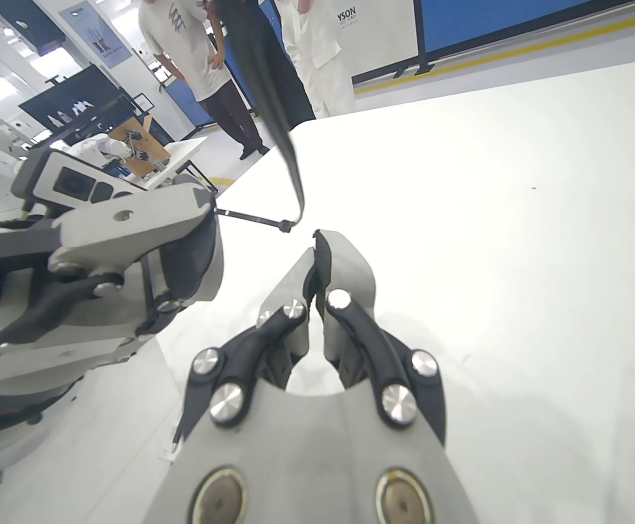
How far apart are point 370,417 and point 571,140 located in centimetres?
33.8

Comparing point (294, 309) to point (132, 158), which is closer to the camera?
point (294, 309)

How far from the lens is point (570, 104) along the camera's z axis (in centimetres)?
26.0

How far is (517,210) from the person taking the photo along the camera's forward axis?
210 millimetres

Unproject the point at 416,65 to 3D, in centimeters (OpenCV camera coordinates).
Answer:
(82.0, -160.4, 195.8)

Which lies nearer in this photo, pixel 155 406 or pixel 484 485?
pixel 484 485

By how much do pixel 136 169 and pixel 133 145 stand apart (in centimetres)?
13.2

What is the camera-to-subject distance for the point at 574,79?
284 mm

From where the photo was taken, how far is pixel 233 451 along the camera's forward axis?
0.163 feet

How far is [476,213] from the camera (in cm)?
22.6

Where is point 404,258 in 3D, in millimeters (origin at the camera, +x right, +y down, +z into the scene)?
(83, 9, 227)

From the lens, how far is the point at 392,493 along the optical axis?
0.144 feet

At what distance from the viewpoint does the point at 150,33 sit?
149.4 centimetres

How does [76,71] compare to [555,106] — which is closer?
[555,106]

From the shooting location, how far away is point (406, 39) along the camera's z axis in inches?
73.28

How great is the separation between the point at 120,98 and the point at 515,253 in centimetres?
268.5

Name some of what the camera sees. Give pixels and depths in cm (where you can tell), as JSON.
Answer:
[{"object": "thin black plastic zip tie", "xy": [250, 218]}, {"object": "white table", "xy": [471, 198], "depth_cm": 23.9}]

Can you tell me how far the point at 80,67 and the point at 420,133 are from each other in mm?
5073
